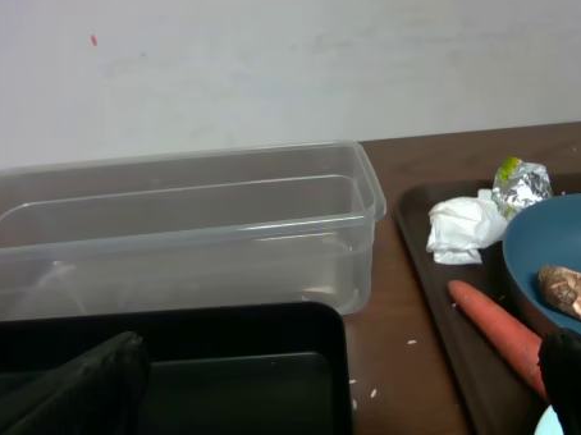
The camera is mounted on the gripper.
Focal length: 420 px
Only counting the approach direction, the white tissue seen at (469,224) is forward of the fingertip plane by 0.279 m.
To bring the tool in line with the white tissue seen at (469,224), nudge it right.
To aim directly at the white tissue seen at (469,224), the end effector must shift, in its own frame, down.
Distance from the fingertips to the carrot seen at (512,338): 0.216 m.
